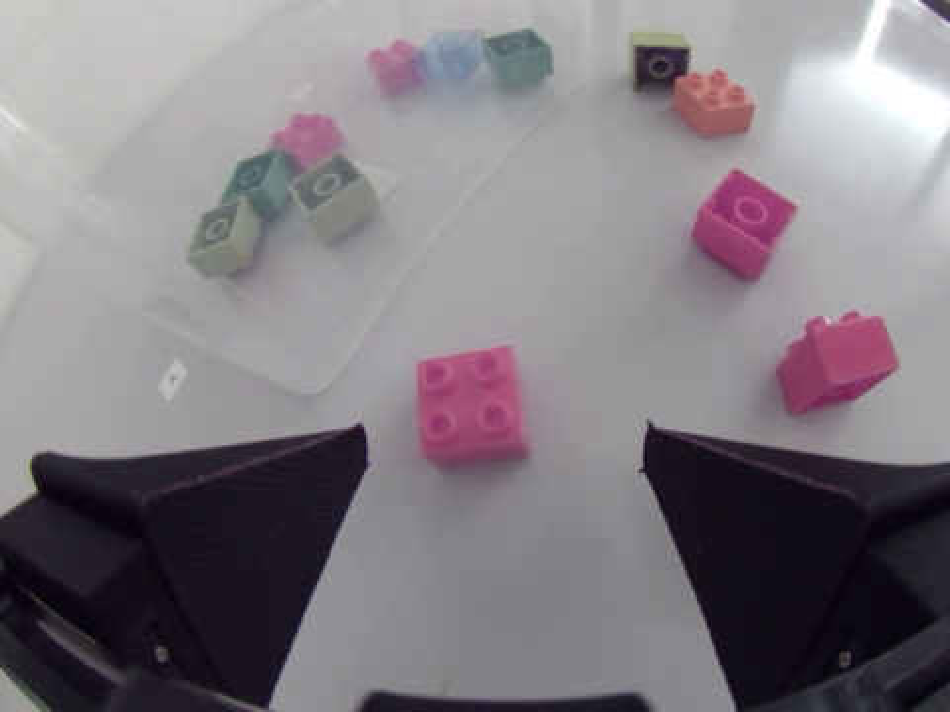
From the glossy square pink brick at pixel (472, 424), in which camera directions and by how much does the green brick at pixel (515, 50) lie? Left/right, up/down, forward/back please.
1. right 16 mm / up 179 mm / forward 87 mm 2. right 16 mm / down 179 mm / forward 87 mm
Answer:
1
Is the glossy square pink brick at pixel (472, 424) too wide for the robot's fingers, which open to 70 mm?
1. Yes 2. No
Answer:
2
